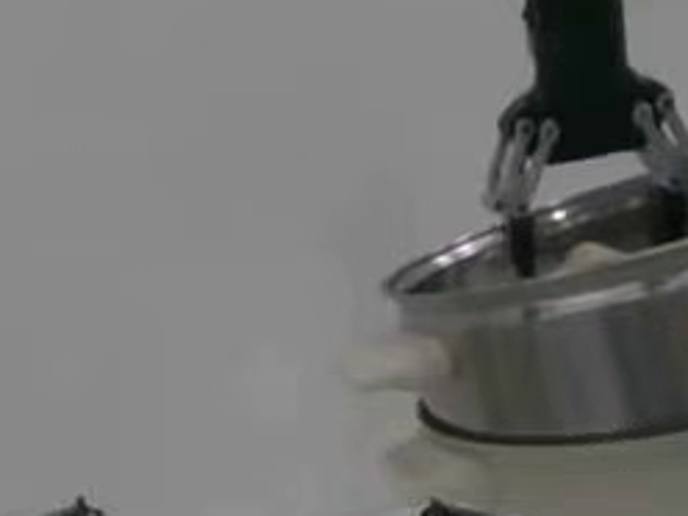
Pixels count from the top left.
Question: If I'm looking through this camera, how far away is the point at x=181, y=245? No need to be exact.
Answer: ~28in

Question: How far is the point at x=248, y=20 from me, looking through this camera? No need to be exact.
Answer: ~28in

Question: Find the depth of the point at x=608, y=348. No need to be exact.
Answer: ~15in

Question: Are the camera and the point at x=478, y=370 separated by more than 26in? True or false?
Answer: false

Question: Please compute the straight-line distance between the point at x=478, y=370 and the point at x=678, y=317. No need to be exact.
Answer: ~3in

